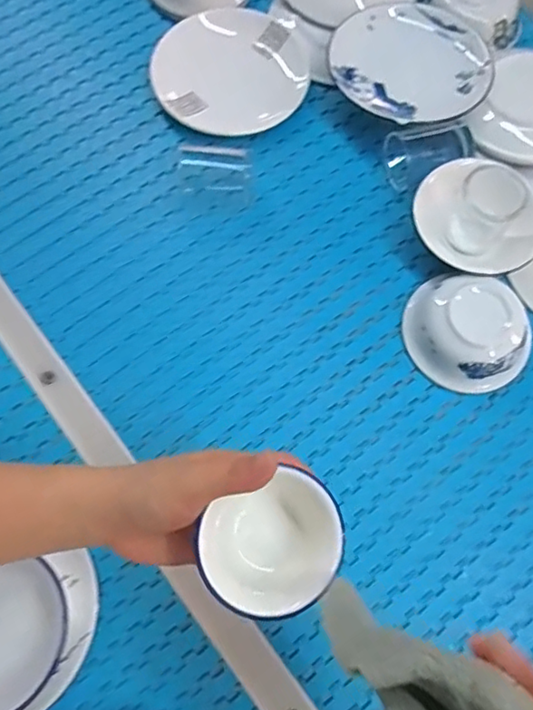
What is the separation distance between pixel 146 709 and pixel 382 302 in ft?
1.204

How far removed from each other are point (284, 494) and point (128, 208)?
0.329m

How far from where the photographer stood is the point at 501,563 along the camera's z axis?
1.508ft

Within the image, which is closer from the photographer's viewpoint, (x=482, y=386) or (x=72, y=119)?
(x=482, y=386)

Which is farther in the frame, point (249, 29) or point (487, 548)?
point (249, 29)

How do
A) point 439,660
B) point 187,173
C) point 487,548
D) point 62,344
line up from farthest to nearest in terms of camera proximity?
point 187,173 > point 62,344 > point 487,548 > point 439,660

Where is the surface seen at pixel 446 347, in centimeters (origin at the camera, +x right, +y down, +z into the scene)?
(14.8, -0.6, 48.7)

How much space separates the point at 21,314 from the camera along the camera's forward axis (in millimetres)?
524

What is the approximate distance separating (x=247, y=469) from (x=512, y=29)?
1.851 ft

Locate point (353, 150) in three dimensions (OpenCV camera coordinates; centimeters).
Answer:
(8.5, -20.1, 58.4)

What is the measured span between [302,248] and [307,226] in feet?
0.076

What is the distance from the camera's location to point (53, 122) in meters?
0.593

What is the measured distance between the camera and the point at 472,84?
0.568 m

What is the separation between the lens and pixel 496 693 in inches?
9.25

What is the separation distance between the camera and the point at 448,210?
54.1 centimetres

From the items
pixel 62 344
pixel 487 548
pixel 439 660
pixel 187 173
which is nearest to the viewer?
pixel 439 660

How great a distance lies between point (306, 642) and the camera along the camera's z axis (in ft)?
1.452

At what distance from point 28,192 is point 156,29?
0.228 meters

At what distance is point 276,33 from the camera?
611mm

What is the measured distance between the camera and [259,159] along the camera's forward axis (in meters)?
0.578

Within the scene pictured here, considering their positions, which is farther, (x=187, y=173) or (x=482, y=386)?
(x=187, y=173)

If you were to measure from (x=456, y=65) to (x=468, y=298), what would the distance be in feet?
0.859

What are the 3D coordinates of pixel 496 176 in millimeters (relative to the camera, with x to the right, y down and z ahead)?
(188, -146, 482)
